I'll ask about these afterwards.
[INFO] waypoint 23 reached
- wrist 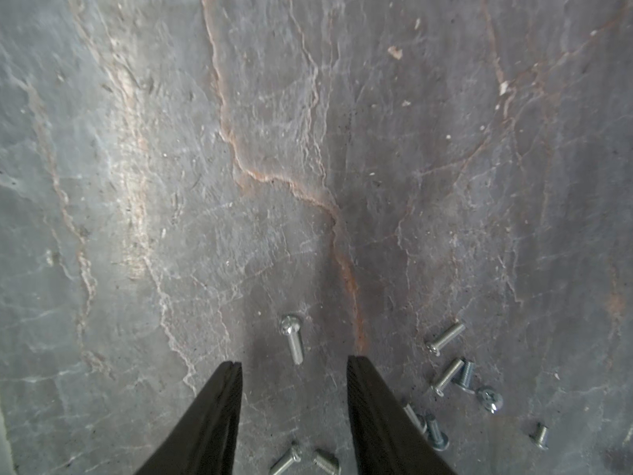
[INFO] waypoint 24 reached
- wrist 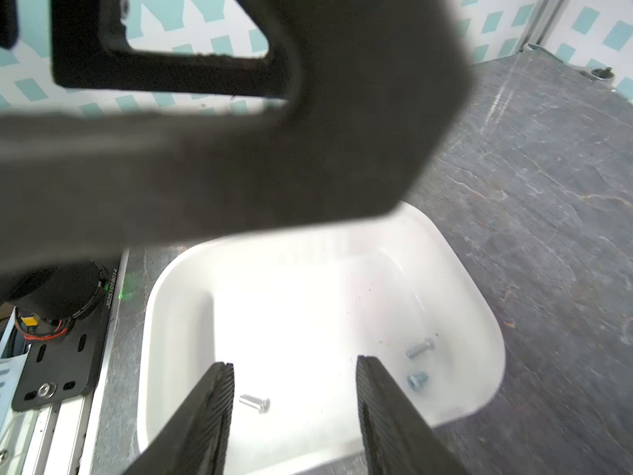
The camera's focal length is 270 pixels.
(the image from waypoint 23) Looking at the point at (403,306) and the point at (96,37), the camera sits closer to the point at (96,37).
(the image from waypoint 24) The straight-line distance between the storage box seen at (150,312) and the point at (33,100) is 40 centimeters.
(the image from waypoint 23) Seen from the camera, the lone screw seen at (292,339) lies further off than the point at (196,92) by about 4 centimeters.
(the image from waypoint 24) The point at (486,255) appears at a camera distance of 29 centimeters.
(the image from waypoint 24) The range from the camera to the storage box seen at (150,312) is 20 centimeters.
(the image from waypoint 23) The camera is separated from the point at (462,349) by 16 centimeters.
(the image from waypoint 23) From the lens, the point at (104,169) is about 9 centimeters away.
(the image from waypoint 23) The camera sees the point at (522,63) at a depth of 12 centimeters.
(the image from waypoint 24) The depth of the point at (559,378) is 23 centimeters.
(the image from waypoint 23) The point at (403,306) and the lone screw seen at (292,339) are 6 centimeters apart.
